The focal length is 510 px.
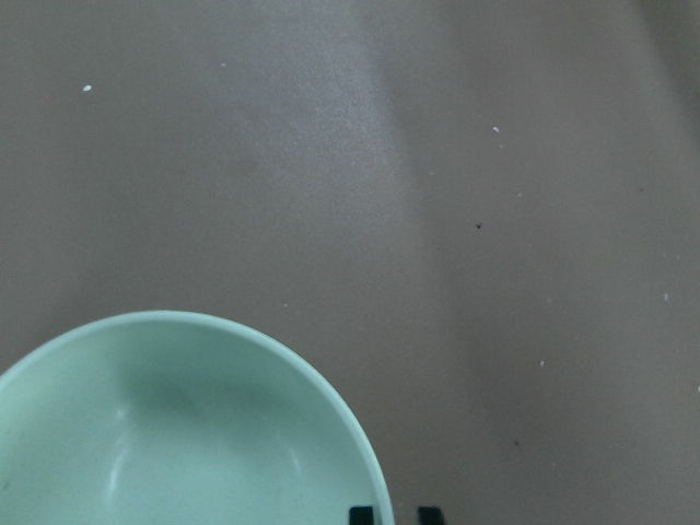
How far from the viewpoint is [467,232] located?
21.1 cm

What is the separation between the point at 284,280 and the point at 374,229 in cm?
4.3

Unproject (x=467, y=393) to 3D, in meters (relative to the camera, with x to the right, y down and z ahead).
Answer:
(0.046, 0.052, 0.199)

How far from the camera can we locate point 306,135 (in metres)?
0.221

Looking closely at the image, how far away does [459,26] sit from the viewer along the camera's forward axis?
0.229 metres

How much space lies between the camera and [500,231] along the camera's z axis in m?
0.211

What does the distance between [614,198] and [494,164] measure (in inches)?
2.02

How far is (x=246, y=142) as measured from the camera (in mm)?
221

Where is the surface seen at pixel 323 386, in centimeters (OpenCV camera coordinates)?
(-0.8, 3.6, 14.5)

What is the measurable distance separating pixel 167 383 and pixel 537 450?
142 mm

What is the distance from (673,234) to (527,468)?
0.113 m

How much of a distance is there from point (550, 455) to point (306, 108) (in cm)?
17.4

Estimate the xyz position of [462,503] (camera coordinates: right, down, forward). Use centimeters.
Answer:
(4.2, 9.2, 19.1)

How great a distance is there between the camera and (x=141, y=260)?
0.696 feet

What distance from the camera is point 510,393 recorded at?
7.81 inches

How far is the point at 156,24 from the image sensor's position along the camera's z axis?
233 millimetres

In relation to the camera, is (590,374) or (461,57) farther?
(461,57)

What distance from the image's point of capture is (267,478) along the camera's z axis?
191mm

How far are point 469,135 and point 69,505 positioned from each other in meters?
0.214

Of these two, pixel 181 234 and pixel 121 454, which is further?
pixel 181 234
